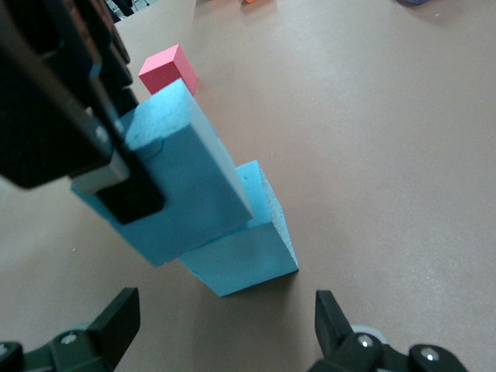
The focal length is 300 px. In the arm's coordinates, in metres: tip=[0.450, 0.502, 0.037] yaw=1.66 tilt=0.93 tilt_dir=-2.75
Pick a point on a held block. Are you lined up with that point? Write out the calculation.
Held block: at (177, 177)
Going straight down, the gripper lands at: (230, 296)
Offset right in the picture ≈ 0.007 m (as if seen from straight overhead; perspective puts the point's pixel left of the landing spot)
Offset up in the picture ≈ 0.023 m
Picture right, in the arm's axes = (cos(yaw), sin(yaw)) = (cos(1.66), sin(1.66)) = (-0.089, 0.996)
Picture up, in the arm's axes = (-sin(yaw), cos(yaw)) = (-0.996, -0.089)
Move = offset right × picture right + offset up × picture up = 0.007 × (-0.089, 0.996) + 0.023 × (-0.996, -0.089) = (-0.024, 0.005) m
Target = tip + move = (0.450, 0.502) + (-0.024, 0.005) = (0.426, 0.507) m
Distance to move = √((-0.024)² + 0.005²) = 0.025 m
Lined up (within 0.02 m)? 0.025 ≥ 0.02, so no
